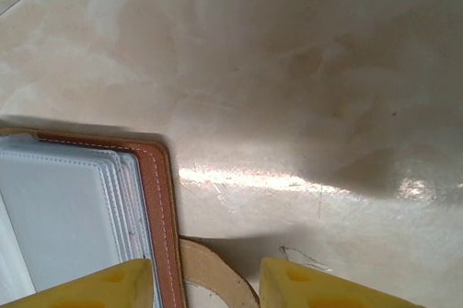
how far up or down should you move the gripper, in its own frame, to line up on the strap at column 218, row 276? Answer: The gripper should go 0.035 m down.
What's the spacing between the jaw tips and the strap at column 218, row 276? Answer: Looks like 0.049 m.
